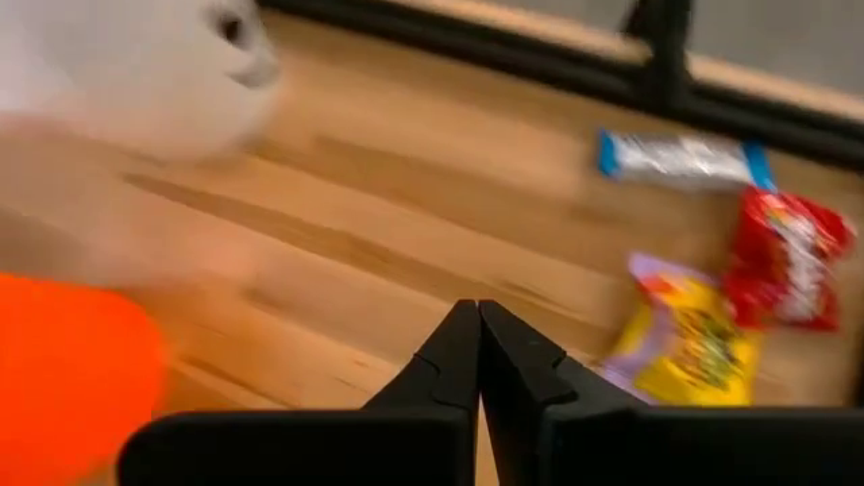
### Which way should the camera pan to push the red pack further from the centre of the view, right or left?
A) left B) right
A

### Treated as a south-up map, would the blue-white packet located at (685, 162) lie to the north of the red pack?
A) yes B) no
B

